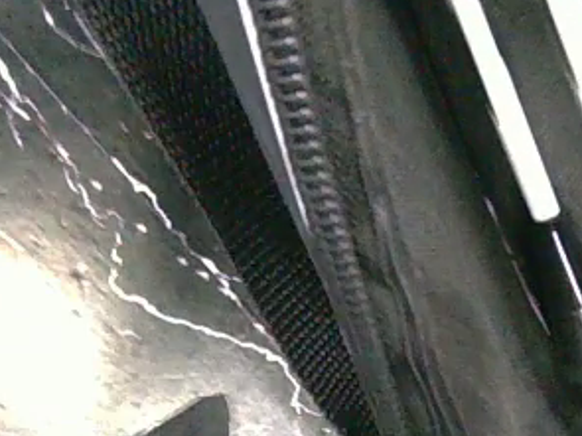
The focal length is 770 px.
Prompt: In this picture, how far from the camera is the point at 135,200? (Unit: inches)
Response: about 9.3 inches

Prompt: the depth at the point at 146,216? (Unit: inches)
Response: about 9.3 inches

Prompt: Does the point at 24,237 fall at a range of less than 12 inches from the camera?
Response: yes

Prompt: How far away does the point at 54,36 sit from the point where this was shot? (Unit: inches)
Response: about 8.9 inches

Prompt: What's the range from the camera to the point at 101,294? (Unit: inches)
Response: about 9.4 inches

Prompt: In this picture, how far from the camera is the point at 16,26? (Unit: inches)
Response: about 8.9 inches

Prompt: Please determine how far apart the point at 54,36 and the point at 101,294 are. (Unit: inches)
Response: about 2.9 inches

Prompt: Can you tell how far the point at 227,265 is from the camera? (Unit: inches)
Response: about 9.5 inches

